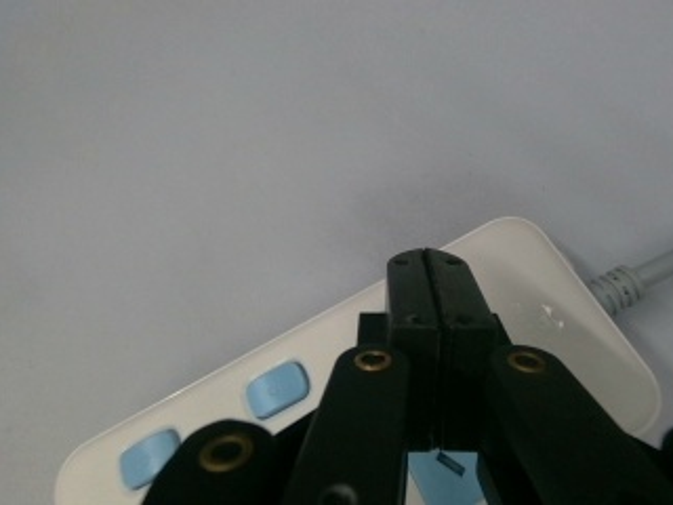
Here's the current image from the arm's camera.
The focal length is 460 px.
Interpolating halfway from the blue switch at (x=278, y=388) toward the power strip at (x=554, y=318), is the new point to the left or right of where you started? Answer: right
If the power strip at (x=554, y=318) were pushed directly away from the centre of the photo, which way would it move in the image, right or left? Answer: right
